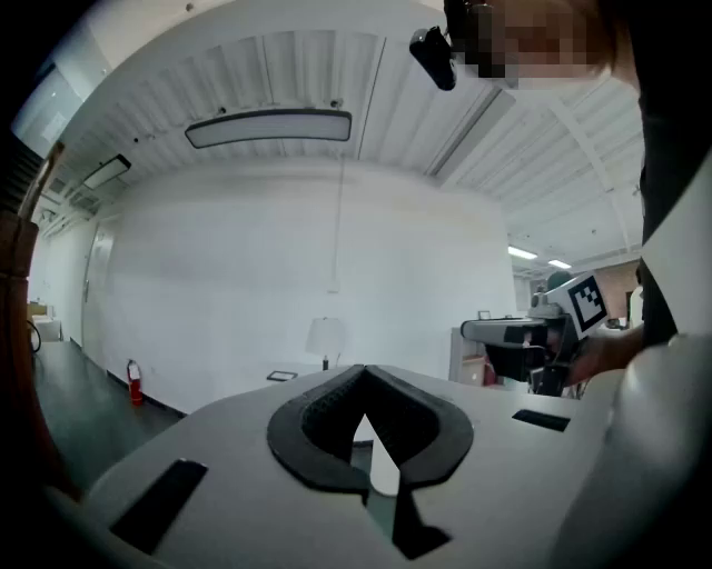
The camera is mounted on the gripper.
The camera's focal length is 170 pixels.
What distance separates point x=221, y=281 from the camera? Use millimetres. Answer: Roughly 1122mm from the viewpoint.
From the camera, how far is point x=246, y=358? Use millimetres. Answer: Roughly 1065mm.
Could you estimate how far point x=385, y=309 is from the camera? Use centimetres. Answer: Roughly 128.8cm.
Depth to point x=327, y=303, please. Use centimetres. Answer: I'd estimate 122.8cm.
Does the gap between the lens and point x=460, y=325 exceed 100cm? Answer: Yes
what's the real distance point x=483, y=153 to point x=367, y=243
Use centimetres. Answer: That's roughly 153.9cm.
